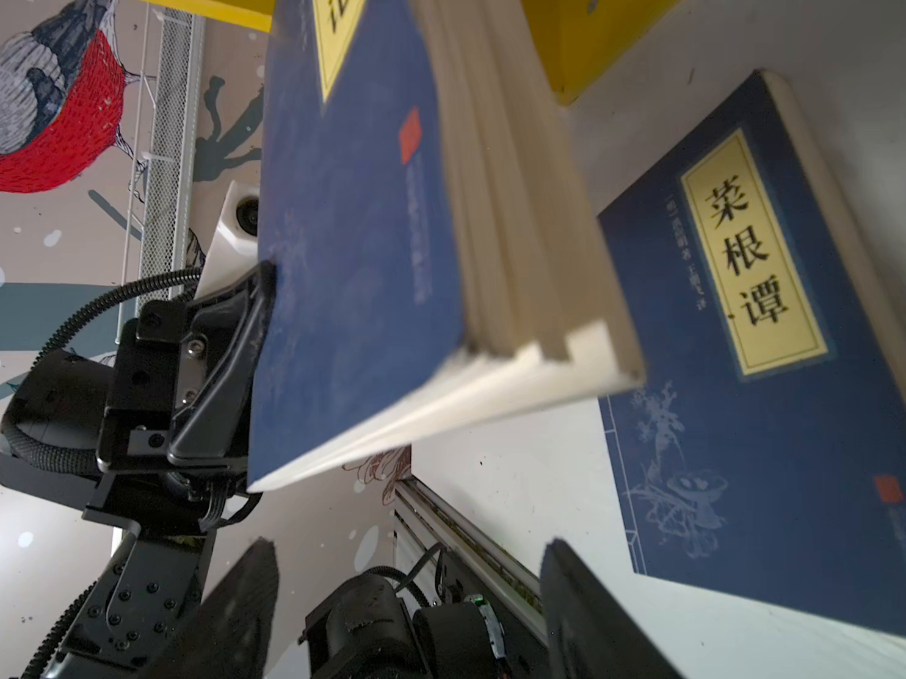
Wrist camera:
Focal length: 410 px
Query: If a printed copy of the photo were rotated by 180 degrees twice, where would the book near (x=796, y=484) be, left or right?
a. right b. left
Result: a. right
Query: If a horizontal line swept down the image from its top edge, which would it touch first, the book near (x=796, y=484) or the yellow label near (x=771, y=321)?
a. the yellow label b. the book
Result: a. the yellow label
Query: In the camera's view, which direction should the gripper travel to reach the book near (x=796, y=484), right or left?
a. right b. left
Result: a. right
